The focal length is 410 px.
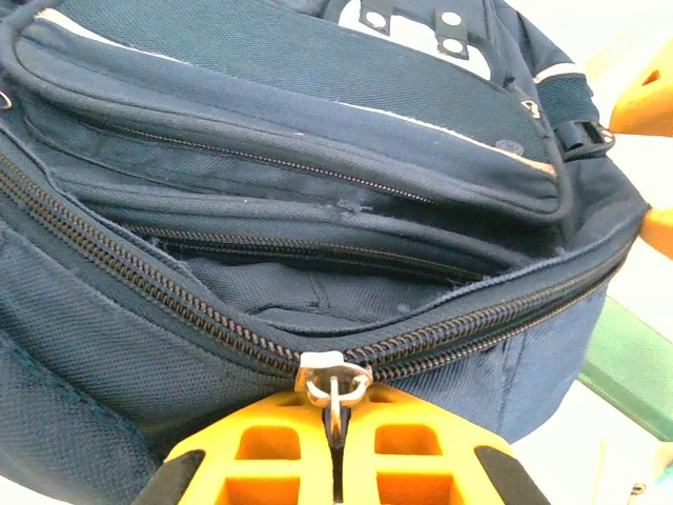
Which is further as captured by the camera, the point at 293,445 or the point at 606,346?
the point at 606,346

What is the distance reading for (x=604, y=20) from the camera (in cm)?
52.7

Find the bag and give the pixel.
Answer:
(317, 158)

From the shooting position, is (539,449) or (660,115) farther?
(539,449)

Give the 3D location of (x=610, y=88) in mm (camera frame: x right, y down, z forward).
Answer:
(380, -219, 553)

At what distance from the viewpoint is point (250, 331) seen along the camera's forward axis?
0.075m

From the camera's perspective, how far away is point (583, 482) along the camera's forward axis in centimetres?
24.7

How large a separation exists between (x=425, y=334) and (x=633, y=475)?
28.1 cm

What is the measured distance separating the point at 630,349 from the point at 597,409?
0.095m

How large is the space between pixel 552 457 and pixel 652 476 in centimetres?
11.2

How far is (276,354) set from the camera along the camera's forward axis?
7.4 cm

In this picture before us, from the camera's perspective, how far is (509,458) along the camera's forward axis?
59 mm

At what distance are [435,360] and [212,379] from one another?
46 millimetres

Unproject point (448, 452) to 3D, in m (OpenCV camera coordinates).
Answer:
(0.017, 0.030, 0.061)

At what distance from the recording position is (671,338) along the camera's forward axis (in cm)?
36.3

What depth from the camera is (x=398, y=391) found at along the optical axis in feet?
0.271

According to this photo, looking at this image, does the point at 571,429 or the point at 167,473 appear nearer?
the point at 167,473

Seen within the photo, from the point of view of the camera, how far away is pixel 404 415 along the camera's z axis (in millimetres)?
73
